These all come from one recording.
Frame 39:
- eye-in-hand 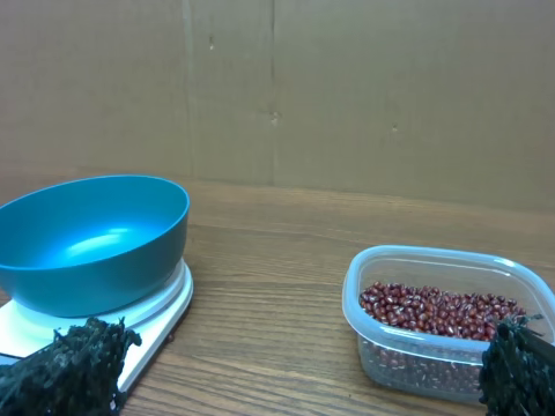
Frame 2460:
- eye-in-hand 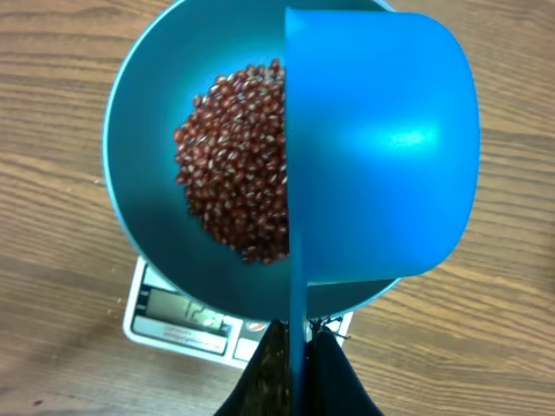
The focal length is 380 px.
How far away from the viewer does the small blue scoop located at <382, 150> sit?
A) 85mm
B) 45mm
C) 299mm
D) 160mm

A)

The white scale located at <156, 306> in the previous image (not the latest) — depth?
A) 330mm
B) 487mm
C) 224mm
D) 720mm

A)

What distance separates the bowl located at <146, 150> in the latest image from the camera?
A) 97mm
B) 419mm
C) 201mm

C)

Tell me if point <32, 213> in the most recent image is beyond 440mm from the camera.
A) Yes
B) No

B)

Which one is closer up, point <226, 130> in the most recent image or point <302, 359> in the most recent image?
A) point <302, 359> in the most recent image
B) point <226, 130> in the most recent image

A)

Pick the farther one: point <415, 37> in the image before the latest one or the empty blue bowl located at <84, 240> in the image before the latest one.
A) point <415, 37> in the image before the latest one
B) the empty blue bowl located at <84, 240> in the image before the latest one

A)

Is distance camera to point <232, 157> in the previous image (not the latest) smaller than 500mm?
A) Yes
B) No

B)

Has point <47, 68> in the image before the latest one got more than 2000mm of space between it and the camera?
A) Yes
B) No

B)

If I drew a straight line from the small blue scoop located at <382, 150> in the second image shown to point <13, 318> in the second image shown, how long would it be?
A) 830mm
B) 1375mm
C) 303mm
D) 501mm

C)

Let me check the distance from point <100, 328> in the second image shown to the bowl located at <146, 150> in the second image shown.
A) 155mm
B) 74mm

A)

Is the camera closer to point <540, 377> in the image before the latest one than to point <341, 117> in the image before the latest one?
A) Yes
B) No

A)

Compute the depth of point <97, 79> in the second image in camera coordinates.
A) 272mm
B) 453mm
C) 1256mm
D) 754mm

A)

